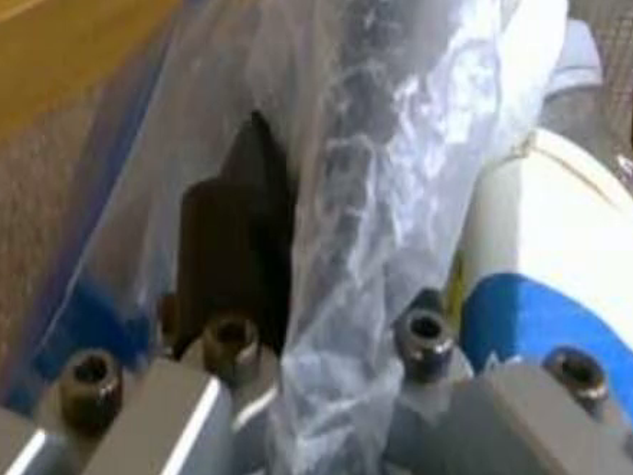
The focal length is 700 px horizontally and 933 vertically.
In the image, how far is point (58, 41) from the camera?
1.005 ft

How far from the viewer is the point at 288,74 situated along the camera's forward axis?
12.8cm

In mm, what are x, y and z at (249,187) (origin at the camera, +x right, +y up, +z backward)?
(-12, 7, -124)

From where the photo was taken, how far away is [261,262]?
0.115m

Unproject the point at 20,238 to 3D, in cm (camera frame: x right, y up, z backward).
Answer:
(-14.4, -0.1, -32.5)

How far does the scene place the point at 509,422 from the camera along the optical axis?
8.9 cm

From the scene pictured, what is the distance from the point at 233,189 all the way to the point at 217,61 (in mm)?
33

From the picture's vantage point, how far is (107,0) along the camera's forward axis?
1.032 feet

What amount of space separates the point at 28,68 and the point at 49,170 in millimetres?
50

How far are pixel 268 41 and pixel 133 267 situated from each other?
51 millimetres

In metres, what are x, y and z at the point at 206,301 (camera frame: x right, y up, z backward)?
(-0.018, -0.008, -0.112)

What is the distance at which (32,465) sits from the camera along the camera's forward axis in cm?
8.1

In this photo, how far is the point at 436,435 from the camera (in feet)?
0.341

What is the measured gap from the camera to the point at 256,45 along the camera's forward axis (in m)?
0.137

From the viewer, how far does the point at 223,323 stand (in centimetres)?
10.7
